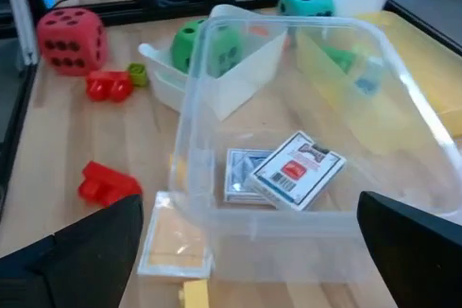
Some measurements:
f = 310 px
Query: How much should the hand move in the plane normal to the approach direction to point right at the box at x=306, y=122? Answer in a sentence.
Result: In the tool frame, pointing the fingers straight at the box at x=306, y=122 calls for a shift of 3.9 in right and 2.0 in down.
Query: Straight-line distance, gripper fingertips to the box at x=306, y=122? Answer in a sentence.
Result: The distance separating the box at x=306, y=122 from the fingertips is 13.9 in.
